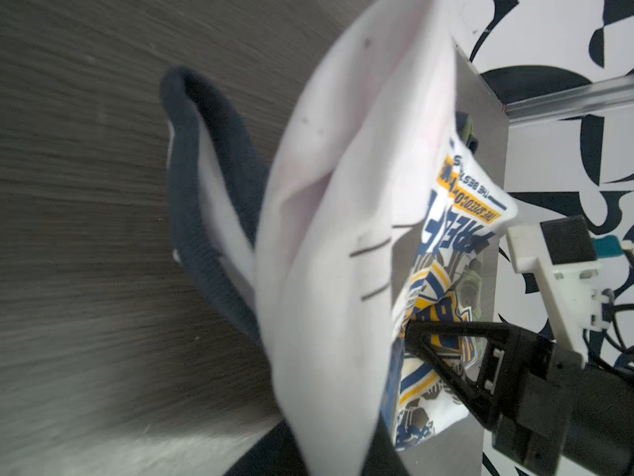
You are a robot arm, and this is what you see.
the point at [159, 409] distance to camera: 0.130 m
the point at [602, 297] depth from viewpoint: 0.173 m
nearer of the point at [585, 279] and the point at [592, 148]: the point at [585, 279]
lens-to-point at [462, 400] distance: 0.179 m
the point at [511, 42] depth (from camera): 0.351 m
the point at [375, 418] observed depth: 0.057 m
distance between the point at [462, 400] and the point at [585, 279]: 0.114 m
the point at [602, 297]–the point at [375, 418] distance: 0.214 m
